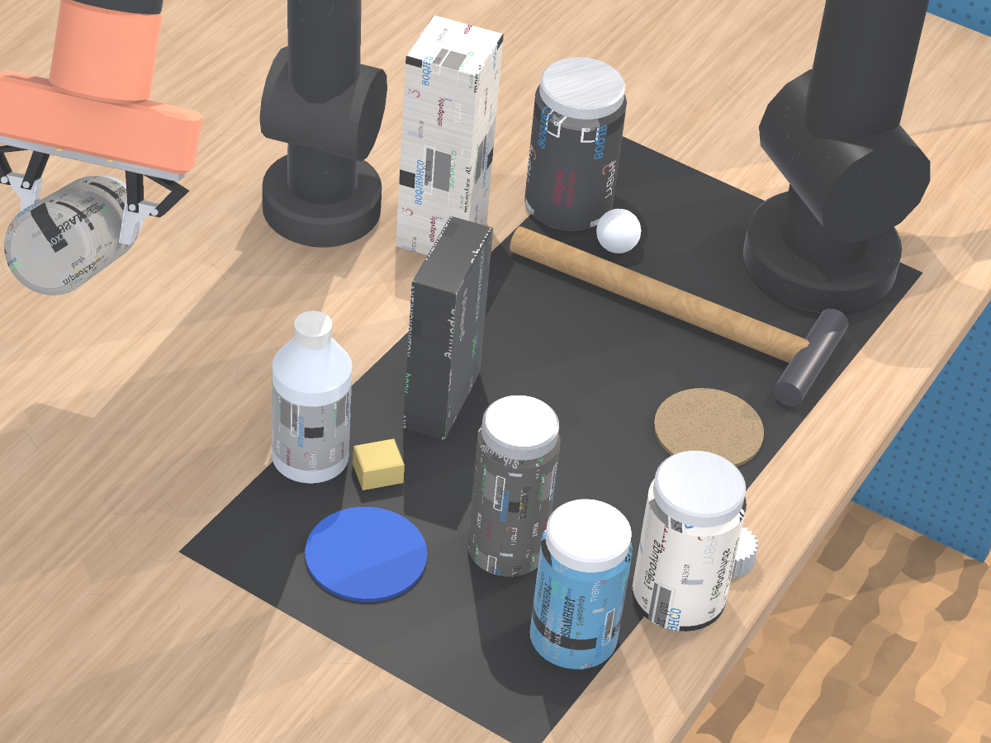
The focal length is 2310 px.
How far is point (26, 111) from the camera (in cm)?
150.8
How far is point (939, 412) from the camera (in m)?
2.771
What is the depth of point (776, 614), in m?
2.796
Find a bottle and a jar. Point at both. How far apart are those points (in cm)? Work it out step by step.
Bottle: pixel (311, 402), depth ≈ 183.4 cm
Jar: pixel (689, 541), depth ≈ 173.4 cm
Offset across the image ≈ 30.9 cm
Depth offset = 183.4 - 173.4 = 10.0 cm
Straight-line distance = √(offset across the image² + depth offset²) = √(30.9² + 10.0²) = 32.5 cm
